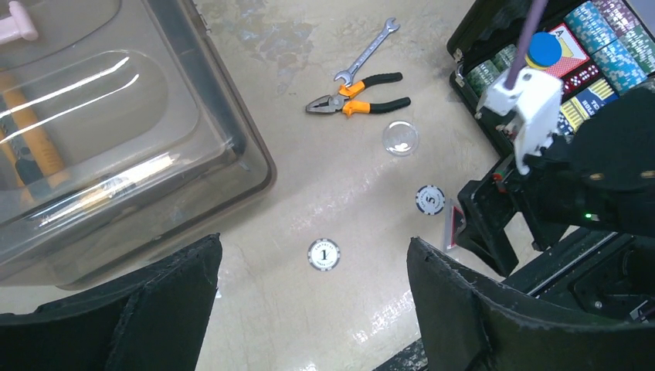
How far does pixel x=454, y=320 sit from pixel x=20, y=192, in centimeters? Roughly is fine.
They're about 26 cm apart.
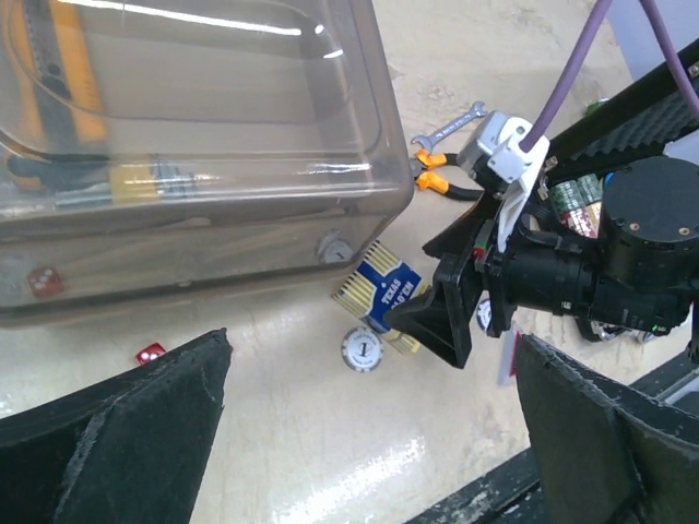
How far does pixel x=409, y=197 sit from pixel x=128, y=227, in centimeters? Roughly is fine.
They're about 13 cm apart.
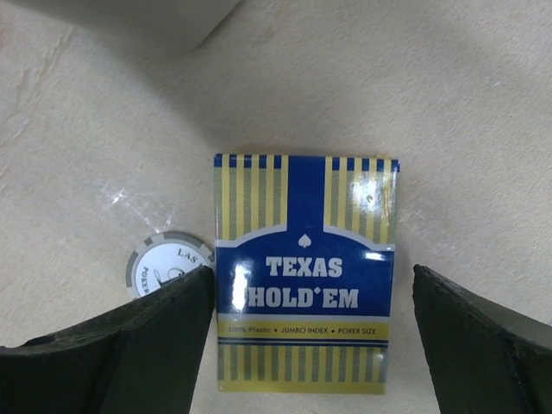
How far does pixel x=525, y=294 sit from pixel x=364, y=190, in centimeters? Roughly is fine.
They're about 9 cm apart.
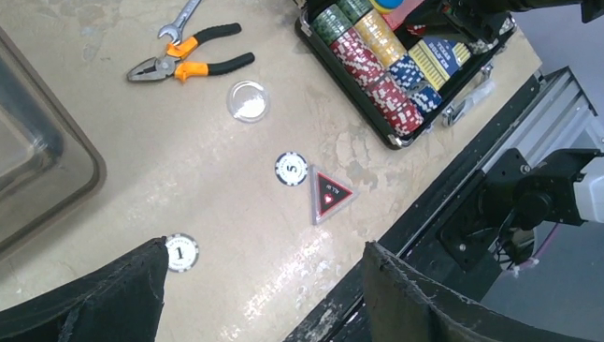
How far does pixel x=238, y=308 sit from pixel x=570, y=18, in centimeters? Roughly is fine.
They're about 66 cm apart.
